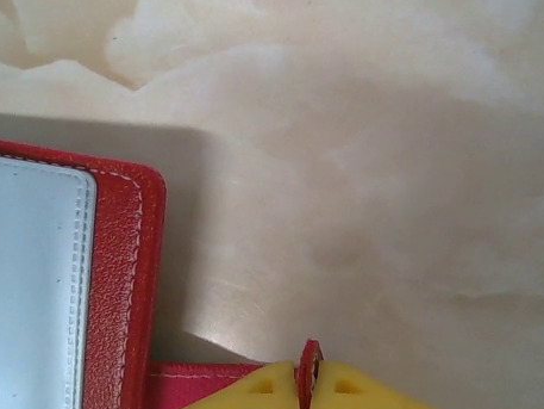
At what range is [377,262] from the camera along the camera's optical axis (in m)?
0.096

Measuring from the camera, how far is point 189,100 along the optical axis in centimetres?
10.0

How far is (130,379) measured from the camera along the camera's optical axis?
92mm

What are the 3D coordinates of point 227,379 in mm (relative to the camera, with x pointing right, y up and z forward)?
(-9, -38, 102)

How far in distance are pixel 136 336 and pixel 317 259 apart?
39 millimetres

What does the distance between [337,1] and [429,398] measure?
8.4cm

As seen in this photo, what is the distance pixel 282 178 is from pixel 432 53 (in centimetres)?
3.9

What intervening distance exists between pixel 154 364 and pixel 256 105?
6.0 cm

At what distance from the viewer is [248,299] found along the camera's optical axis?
0.334ft

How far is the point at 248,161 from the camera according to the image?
0.325 feet

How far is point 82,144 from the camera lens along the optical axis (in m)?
0.106

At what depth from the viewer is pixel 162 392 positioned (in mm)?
100

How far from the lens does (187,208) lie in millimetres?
102

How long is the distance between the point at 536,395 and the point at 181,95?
0.317 feet

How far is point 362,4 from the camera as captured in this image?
0.092 m

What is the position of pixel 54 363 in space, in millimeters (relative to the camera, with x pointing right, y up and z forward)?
(-43, -31, 94)

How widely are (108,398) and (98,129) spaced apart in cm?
5.6

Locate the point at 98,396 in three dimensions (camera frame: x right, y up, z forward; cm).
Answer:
(-3.4, -3.8, 9.3)
